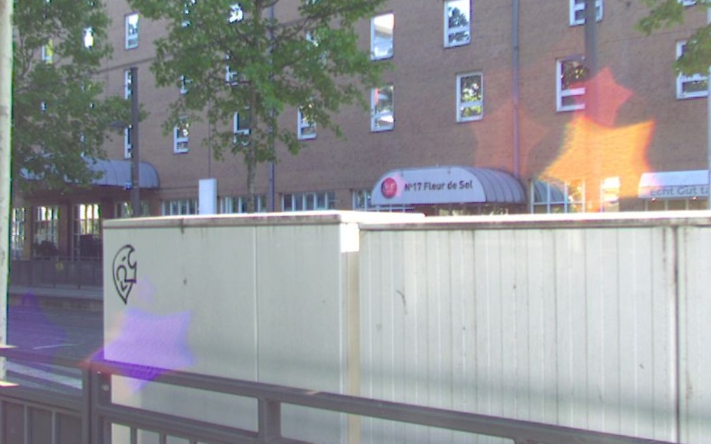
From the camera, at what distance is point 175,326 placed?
18.1 meters

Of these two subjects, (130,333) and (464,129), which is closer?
(130,333)

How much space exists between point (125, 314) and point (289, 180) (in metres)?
18.6

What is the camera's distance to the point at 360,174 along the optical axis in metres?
35.8

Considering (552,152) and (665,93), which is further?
(552,152)

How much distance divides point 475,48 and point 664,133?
737cm

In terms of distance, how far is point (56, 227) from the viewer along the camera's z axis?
4893 centimetres

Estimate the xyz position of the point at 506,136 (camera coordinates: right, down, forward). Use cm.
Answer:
(517, -289, 3198)

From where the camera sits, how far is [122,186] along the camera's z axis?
79.8ft

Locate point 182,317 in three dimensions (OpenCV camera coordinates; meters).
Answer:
(-3.70, 1.99, 18.77)

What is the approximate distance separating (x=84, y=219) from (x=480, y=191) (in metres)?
26.0

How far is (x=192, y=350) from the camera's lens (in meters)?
13.5

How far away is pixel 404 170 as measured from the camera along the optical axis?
3453cm

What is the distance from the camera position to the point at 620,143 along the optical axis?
1158 inches

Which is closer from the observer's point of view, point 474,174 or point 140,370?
point 140,370

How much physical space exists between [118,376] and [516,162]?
2269 cm

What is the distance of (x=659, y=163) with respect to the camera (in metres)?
28.8

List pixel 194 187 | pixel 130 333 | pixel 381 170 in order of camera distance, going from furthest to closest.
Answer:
1. pixel 194 187
2. pixel 381 170
3. pixel 130 333

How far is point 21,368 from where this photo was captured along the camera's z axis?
32.7 feet

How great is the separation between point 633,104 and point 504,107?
4.43 meters

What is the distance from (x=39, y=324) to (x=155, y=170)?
83.6 ft

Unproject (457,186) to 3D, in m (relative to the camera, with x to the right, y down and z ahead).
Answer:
(3.26, -1.14, 29.85)

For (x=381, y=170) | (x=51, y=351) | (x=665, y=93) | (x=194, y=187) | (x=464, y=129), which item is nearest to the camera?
(x=51, y=351)
